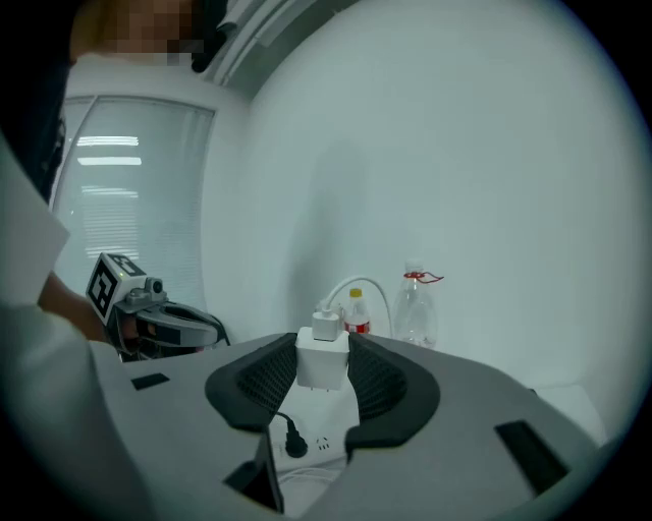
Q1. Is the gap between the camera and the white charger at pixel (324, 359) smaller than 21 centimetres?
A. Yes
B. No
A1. A. Yes

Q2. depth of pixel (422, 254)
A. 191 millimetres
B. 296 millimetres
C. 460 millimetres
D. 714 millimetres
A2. B. 296 millimetres

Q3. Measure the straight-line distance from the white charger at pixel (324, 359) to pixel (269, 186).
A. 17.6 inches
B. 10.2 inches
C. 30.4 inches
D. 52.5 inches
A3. C. 30.4 inches

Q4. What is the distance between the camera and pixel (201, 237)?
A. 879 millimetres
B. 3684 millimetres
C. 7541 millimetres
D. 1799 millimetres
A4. A. 879 millimetres

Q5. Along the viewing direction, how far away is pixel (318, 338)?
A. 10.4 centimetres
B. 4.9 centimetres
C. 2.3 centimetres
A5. A. 10.4 centimetres

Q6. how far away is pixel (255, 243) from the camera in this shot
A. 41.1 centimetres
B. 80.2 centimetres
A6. B. 80.2 centimetres

